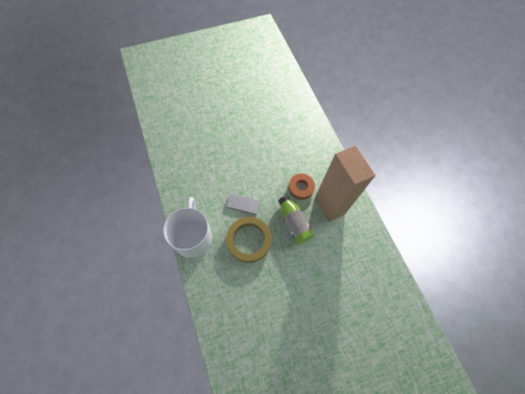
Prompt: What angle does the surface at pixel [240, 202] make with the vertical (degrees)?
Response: around 90 deg

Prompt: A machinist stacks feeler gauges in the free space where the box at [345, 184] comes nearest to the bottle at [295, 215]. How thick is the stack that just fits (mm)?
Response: around 57 millimeters

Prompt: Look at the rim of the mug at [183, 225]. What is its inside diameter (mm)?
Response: around 94 millimeters

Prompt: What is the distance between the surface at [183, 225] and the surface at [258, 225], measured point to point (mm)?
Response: around 188 millimeters

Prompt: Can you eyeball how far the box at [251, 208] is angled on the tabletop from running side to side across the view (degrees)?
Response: around 15 deg

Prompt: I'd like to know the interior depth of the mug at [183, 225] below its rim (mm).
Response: around 85 millimeters

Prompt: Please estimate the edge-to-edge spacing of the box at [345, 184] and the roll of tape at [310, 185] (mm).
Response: around 10 millimeters

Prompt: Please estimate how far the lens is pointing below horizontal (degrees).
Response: around 67 deg

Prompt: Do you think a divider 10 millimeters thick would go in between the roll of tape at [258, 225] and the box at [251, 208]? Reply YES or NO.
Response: YES

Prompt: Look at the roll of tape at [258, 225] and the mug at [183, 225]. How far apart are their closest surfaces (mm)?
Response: around 36 millimeters

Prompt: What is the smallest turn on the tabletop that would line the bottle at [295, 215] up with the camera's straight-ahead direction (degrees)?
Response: around 29 deg

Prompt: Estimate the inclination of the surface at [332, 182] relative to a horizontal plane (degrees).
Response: around 90 deg

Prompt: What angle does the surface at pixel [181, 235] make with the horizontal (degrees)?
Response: around 0 deg

